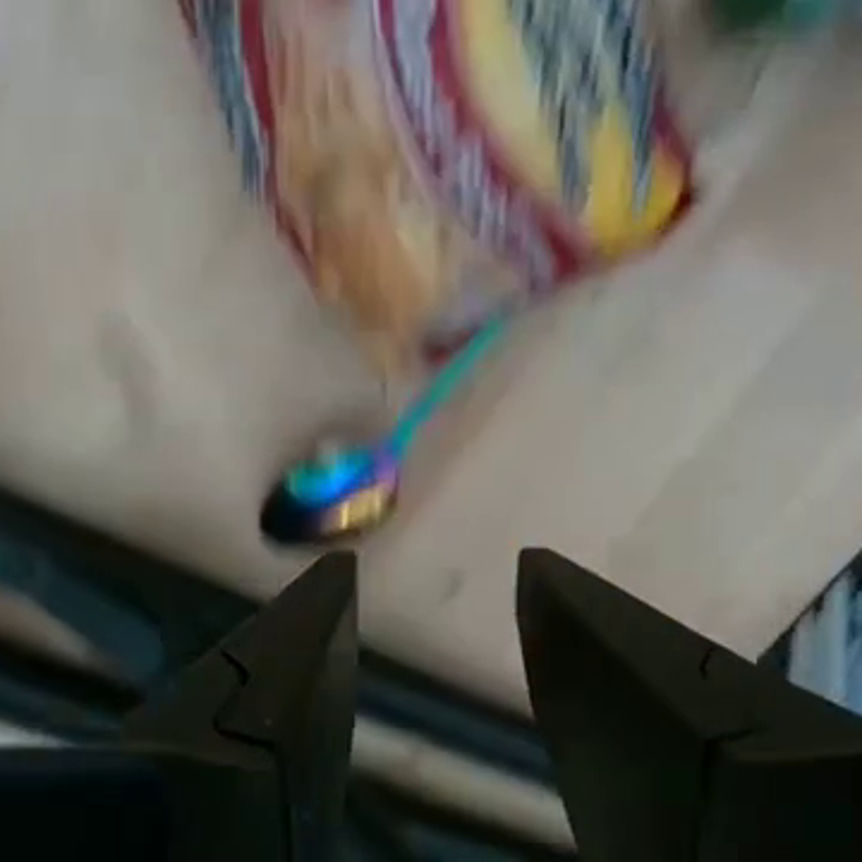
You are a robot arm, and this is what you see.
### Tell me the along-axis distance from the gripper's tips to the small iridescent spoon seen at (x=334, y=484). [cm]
The forward distance from the fingertips along the gripper's pointing direction to the small iridescent spoon seen at (x=334, y=484) is 13.7 cm.

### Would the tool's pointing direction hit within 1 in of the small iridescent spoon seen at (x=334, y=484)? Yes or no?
No

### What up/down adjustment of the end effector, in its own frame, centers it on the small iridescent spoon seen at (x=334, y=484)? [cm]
The TCP, moving up or down in the gripper's frame to center on the small iridescent spoon seen at (x=334, y=484), needs to go 4.5 cm down.

